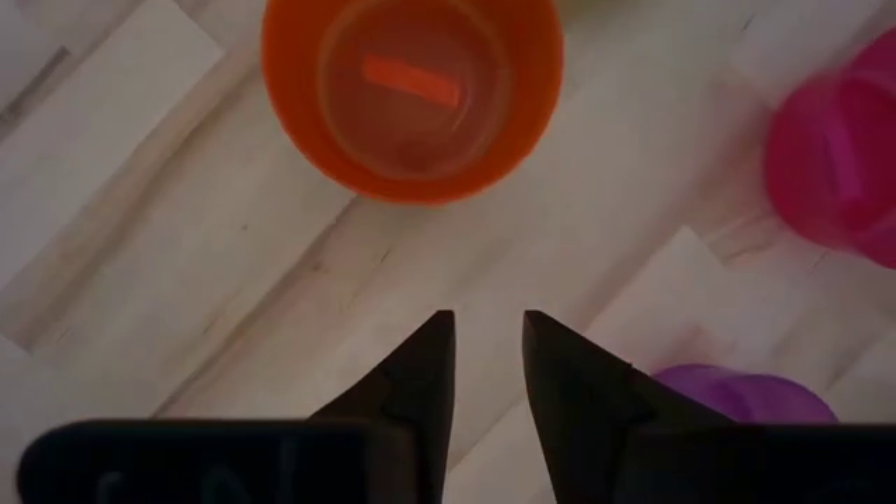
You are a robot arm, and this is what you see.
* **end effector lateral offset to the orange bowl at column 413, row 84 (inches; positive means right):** -1.1
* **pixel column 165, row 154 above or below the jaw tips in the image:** above
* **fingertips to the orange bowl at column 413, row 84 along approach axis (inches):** 5.6
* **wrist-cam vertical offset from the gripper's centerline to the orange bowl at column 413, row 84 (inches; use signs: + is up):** 2.3
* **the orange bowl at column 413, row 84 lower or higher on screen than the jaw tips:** higher
